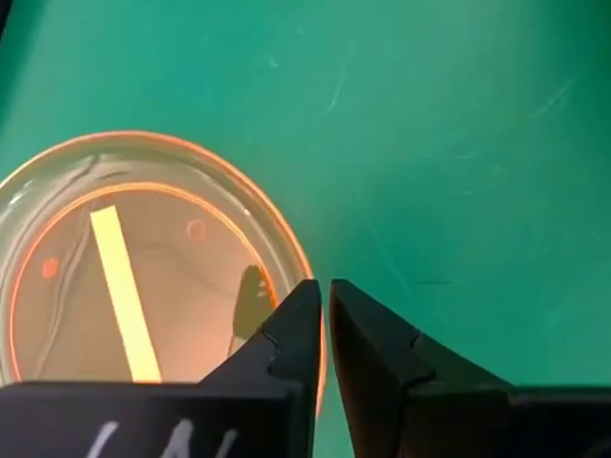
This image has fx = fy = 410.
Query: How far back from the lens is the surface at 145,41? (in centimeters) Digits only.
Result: 16.4
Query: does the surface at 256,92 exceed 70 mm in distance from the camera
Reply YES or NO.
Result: YES
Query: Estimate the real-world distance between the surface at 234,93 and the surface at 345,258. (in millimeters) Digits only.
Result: 76
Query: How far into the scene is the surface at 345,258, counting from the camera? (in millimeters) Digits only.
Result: 151
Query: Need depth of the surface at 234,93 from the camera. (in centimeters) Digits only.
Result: 15.8
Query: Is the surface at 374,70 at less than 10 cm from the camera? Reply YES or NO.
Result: NO
